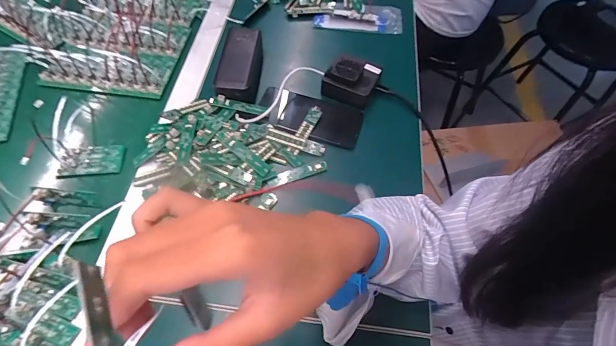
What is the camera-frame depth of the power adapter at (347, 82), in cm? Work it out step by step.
Opposite edges: (325, 72), (374, 89)
Actual size parallel to the image plane ≈ 8.0 cm
Size in the image = sqrt((374 - 325)^2 + (89 - 72)^2) = 52 px
Focal length ≈ 350 px
Distance = focal length * actual size / size in the image = 350 * 8.0 / 52 = 53.8 cm
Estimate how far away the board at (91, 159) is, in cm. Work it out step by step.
Opposite edges: (60, 163), (123, 158)
Actual size parallel to the image plane ≈ 8.7 cm
Size in the image = sqrt((123 - 60)^2 + (163 - 158)^2) = 63 px
Distance = focal length * actual size / size in the image = 350 * 8.7 / 63 = 48.3 cm
